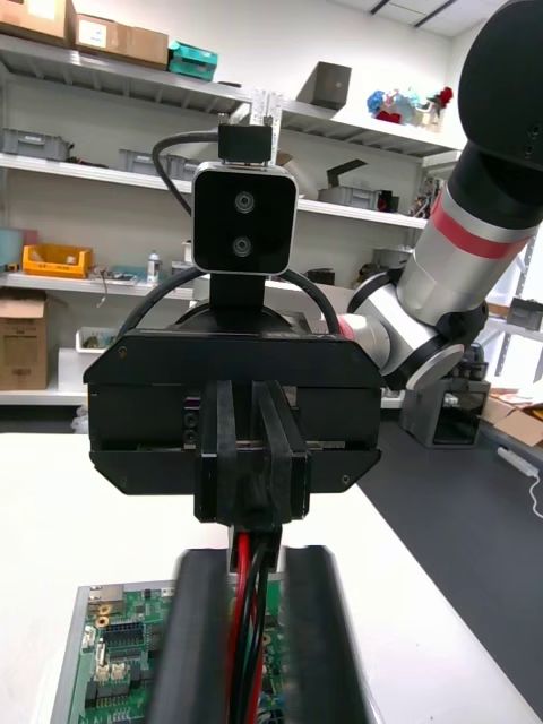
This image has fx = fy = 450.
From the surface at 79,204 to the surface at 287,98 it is 1.27 metres.
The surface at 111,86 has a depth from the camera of 2.26 metres.
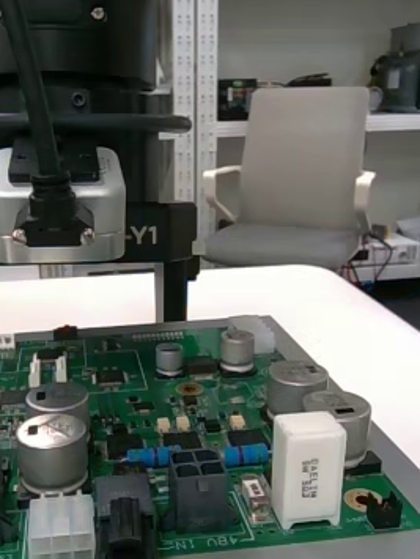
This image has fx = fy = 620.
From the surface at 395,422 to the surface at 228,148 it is 2.14 metres.
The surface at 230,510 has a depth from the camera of 0.14 metres.
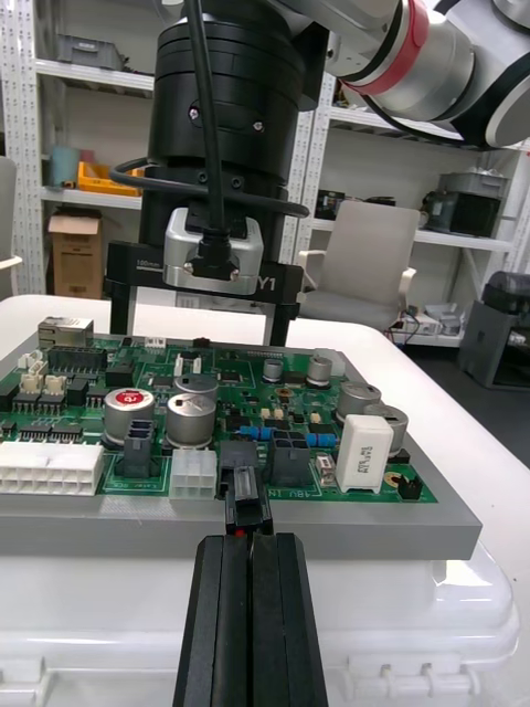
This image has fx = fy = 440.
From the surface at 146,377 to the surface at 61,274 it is 2.37 metres.
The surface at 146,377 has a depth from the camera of 0.22 metres.
